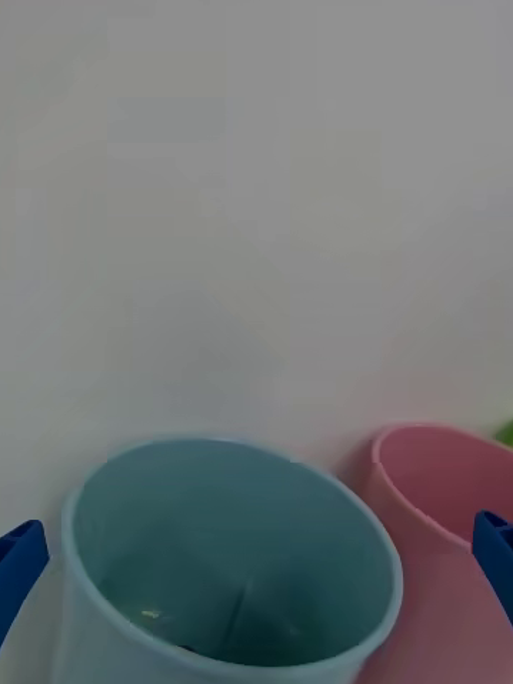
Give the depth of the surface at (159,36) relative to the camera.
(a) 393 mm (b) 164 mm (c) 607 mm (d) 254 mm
d
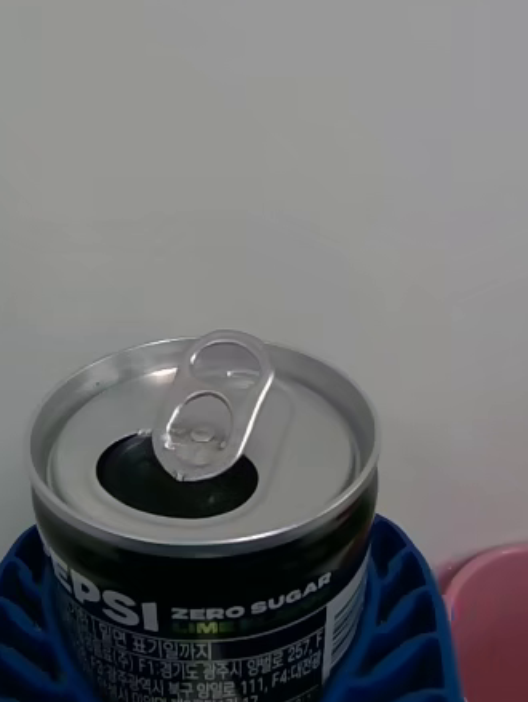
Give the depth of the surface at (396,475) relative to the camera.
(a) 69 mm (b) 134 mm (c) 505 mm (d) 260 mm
d
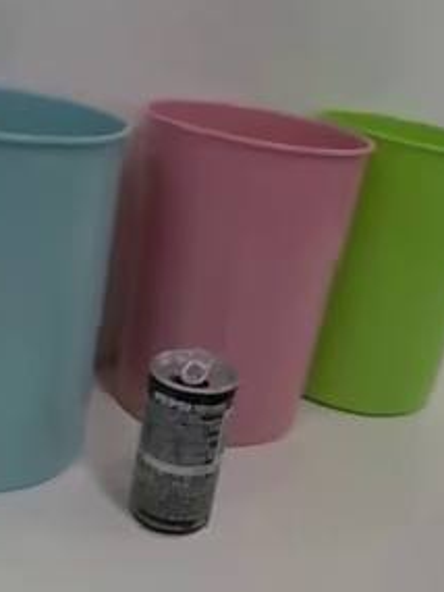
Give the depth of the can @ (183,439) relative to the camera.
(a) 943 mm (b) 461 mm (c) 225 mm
b
